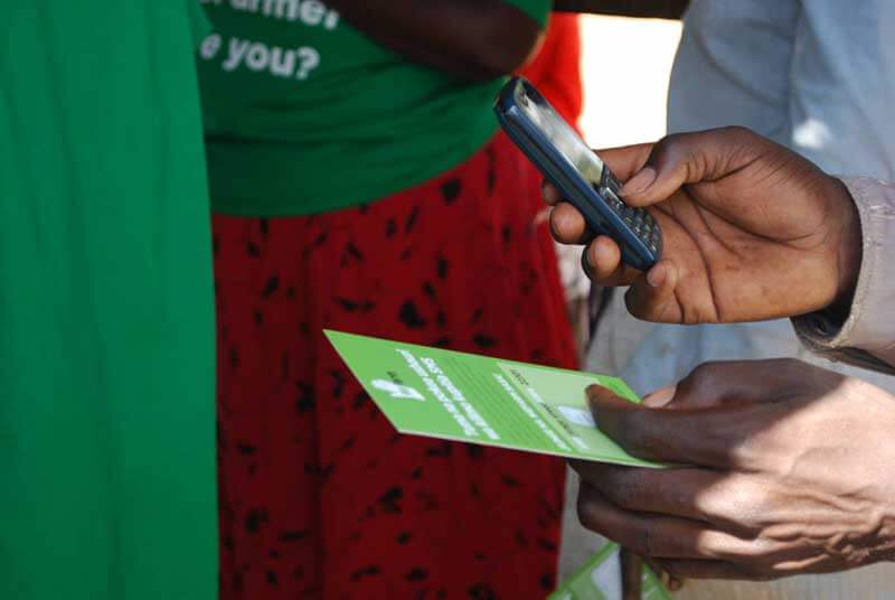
<question>camera to the mobile phone at (577, 171) distance pls
(A) 200.6 cm
(B) 91.3 cm
(C) 440.7 cm
(D) 41.5 cm</question>
<answer>B</answer>
<question>Longest visible extent of the mobile phone at (577, 171)?
(A) 10.3 cm
(B) 18.7 cm
(C) 3.1 cm
(D) 5.7 cm</question>
<answer>A</answer>
